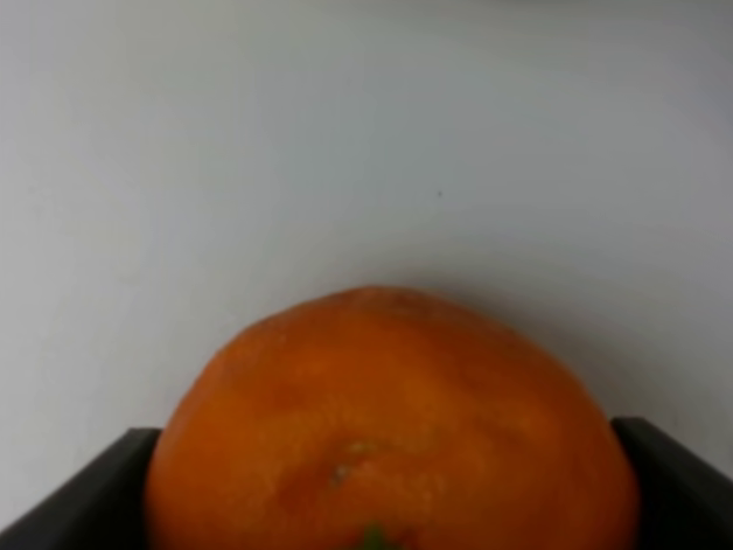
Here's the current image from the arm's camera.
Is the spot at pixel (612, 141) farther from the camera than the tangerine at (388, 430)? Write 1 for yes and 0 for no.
1
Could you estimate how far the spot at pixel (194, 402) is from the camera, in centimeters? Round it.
Maybe 10 cm.
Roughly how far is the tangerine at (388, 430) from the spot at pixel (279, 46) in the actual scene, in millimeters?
Straight line: 93 mm.
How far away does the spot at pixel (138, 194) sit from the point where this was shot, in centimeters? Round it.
Looks like 15 cm.
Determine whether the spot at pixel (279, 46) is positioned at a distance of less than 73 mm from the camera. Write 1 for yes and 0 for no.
0
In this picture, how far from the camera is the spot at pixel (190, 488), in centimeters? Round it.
About 9 cm.
